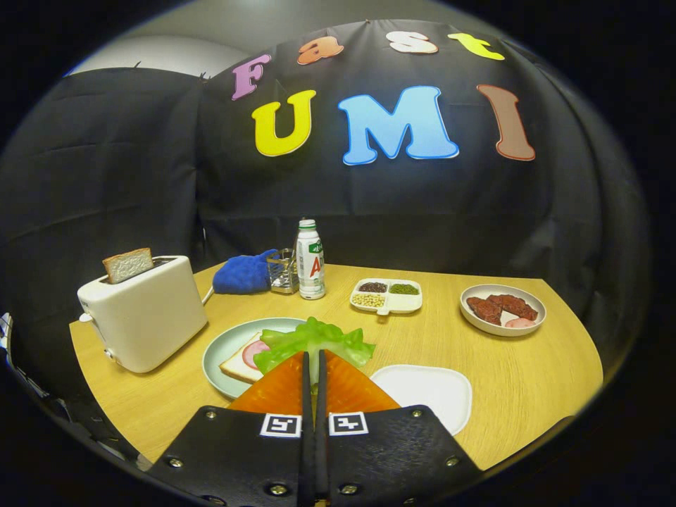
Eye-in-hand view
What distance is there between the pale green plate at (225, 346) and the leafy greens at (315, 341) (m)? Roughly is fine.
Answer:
0.23
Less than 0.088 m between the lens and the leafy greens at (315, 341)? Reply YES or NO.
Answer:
NO
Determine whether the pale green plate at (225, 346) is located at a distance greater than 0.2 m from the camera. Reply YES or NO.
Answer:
YES
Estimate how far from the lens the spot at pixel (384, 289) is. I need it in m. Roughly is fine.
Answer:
0.55
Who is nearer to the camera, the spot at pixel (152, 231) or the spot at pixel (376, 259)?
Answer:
spot at pixel (376, 259)
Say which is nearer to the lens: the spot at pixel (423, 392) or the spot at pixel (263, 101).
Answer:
spot at pixel (423, 392)
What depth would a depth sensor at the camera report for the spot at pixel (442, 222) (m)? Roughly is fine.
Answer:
0.62
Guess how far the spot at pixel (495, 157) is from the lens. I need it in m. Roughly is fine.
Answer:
0.49
